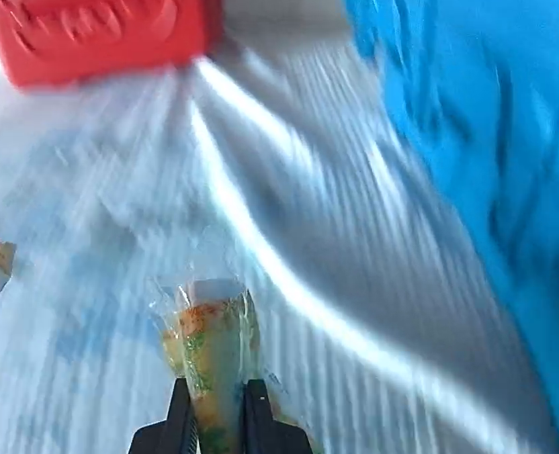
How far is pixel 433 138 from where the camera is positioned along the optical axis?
0.881 feet

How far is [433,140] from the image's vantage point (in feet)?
0.883

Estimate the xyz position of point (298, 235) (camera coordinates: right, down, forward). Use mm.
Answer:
(13, 6, 290)

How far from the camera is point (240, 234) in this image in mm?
291

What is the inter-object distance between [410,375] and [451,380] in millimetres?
25

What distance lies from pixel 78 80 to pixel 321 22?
410 mm

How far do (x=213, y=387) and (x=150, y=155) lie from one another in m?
0.302

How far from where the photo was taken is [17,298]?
0.808 feet

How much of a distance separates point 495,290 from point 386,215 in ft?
0.325

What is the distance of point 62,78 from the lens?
0.463 meters

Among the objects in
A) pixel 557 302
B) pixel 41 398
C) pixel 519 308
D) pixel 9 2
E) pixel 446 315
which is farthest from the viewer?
pixel 9 2

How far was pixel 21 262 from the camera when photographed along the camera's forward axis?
10.66 inches

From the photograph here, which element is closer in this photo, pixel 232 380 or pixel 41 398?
pixel 232 380

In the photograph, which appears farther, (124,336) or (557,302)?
(124,336)

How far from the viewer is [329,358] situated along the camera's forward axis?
0.741ft

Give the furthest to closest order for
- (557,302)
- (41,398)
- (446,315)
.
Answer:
(446,315)
(41,398)
(557,302)

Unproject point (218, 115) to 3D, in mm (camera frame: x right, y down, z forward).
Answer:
(-59, -113, 406)

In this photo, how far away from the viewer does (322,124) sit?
0.398 m

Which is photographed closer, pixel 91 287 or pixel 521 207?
pixel 521 207

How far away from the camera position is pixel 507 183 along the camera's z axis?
19.2 cm

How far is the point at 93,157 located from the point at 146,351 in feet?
0.727

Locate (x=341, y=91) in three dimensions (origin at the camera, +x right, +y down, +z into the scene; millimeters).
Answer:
(74, -155, 454)

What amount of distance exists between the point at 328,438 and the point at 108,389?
0.125 metres
